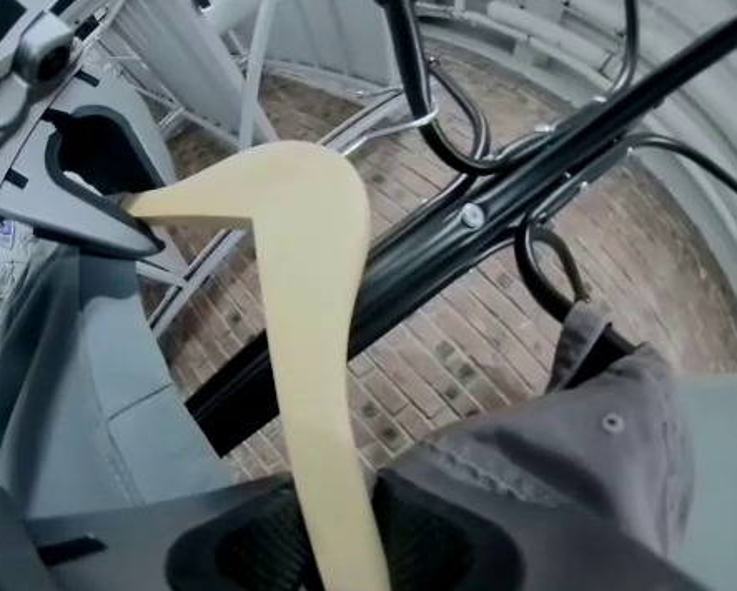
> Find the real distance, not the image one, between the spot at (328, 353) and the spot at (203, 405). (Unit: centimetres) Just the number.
12.4
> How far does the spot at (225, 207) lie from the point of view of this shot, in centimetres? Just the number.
9.8
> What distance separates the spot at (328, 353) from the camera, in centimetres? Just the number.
7.8
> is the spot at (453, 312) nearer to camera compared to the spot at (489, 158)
nope
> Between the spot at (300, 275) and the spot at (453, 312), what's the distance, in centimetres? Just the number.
57.3
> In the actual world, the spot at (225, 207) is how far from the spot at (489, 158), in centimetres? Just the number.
13.9
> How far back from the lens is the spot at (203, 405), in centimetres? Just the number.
13.6
